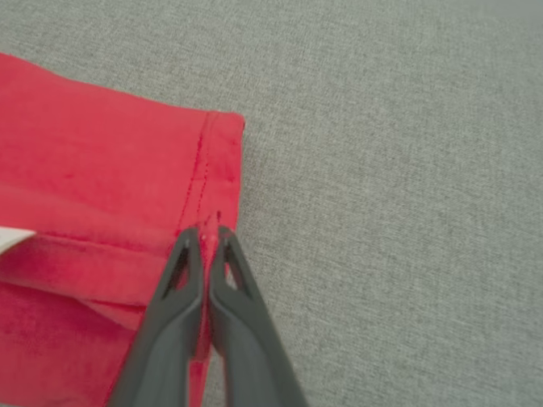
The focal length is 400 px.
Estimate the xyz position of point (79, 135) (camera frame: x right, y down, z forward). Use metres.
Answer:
(-0.081, -0.029, 0.158)

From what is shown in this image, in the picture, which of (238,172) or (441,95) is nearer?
(238,172)

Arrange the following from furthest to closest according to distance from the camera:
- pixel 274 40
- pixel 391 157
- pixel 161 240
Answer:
1. pixel 274 40
2. pixel 391 157
3. pixel 161 240

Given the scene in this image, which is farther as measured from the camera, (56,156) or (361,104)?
(361,104)

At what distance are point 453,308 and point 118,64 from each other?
189mm

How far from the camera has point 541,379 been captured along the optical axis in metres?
0.172

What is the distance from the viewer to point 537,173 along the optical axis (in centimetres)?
22.7

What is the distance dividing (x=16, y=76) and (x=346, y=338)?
181 mm

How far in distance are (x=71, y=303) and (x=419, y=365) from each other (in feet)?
0.424

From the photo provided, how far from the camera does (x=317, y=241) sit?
0.173 meters

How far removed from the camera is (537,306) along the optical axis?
0.187 m

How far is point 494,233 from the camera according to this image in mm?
200

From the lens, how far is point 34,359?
0.123 metres

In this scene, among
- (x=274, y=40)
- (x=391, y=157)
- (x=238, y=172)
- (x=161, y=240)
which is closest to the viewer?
(x=161, y=240)

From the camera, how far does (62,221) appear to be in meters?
0.131

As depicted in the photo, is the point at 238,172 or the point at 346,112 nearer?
the point at 238,172

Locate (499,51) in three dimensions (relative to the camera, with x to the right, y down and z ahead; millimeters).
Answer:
(140, -95, 278)

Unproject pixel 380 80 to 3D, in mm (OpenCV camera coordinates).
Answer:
(58, -68, 233)

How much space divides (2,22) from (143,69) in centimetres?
8.5

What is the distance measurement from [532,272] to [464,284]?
0.036 meters

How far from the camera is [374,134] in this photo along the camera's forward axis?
0.212 metres

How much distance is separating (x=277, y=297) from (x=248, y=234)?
0.091 feet

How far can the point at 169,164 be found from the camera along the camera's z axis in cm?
16.0
